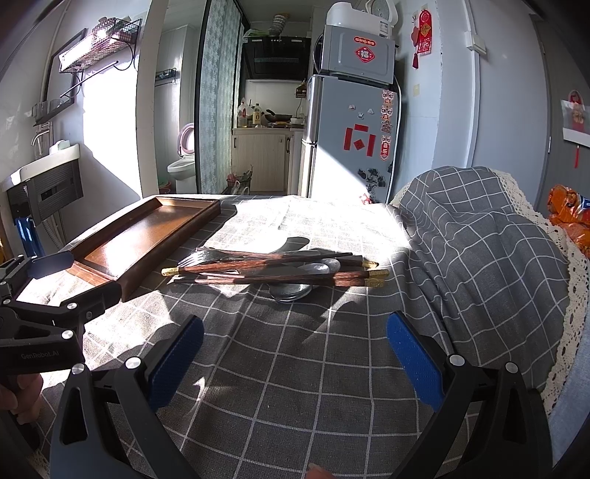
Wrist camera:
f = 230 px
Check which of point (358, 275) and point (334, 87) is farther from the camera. Point (334, 87).
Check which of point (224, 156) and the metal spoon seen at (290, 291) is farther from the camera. Point (224, 156).
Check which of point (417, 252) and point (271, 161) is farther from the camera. Point (271, 161).
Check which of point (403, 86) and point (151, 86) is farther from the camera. Point (403, 86).
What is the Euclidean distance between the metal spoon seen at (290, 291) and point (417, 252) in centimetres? 19.8 centimeters.
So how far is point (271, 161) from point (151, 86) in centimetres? 162.1 centimeters.
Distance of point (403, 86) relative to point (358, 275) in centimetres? 109.0 centimeters.
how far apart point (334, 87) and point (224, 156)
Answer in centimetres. 145.0 centimeters.
